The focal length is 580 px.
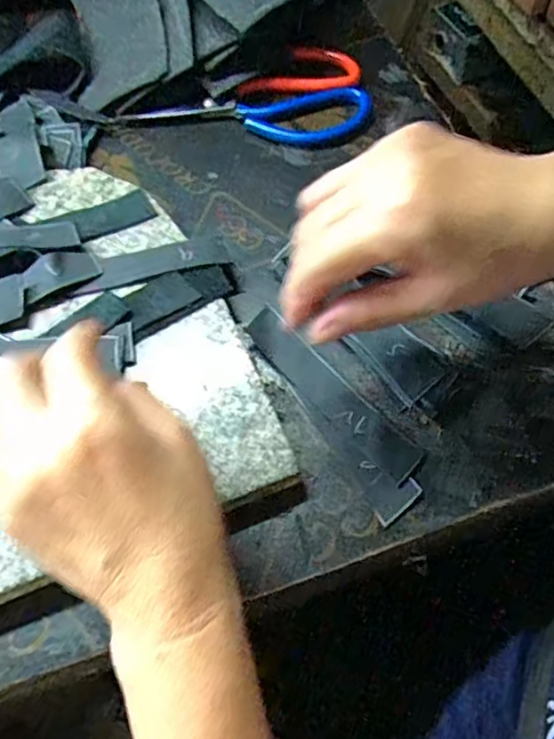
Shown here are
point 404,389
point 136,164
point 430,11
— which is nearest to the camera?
point 404,389

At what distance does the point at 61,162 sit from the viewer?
1.323 ft

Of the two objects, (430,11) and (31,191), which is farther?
(430,11)

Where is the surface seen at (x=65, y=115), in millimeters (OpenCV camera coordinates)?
(-162, -195, 441)

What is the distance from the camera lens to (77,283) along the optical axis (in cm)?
34.3

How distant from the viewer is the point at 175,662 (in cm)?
21.2

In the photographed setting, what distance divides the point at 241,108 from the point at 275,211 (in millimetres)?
102

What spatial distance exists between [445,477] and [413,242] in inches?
5.64

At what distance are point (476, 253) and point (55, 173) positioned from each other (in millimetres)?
303

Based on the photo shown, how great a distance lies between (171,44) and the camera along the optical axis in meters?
0.423

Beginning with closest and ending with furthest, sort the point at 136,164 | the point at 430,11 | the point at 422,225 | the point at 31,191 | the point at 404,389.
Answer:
the point at 422,225 → the point at 404,389 → the point at 31,191 → the point at 136,164 → the point at 430,11

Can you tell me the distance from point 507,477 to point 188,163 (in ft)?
1.006

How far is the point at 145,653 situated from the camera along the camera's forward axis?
0.708ft

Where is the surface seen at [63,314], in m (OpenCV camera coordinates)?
(-0.125, -0.032, 0.337)

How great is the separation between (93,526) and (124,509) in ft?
0.045

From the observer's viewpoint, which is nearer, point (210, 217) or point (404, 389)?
point (404, 389)

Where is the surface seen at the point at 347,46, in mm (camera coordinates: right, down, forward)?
(58, -264, 468)

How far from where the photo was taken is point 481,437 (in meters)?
0.311

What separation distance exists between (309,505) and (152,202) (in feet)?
0.724

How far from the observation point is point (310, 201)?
25.1cm

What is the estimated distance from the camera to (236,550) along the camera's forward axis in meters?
0.288

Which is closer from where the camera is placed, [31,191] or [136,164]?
[31,191]

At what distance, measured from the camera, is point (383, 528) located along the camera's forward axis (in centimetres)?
29.1
